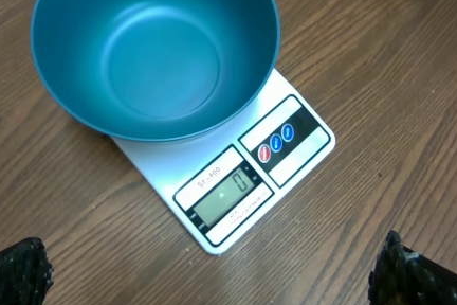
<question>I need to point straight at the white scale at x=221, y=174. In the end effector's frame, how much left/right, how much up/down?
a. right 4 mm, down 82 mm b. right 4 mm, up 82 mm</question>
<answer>a</answer>
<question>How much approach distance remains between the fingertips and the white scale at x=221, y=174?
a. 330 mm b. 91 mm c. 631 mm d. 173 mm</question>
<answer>d</answer>
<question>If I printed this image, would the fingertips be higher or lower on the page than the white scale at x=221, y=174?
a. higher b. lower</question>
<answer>b</answer>
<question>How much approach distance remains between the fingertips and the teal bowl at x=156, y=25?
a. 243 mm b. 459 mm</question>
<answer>a</answer>
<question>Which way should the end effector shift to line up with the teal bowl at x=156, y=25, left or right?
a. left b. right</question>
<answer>a</answer>
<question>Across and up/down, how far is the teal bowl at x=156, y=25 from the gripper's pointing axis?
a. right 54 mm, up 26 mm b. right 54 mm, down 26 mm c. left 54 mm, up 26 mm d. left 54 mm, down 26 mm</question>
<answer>c</answer>
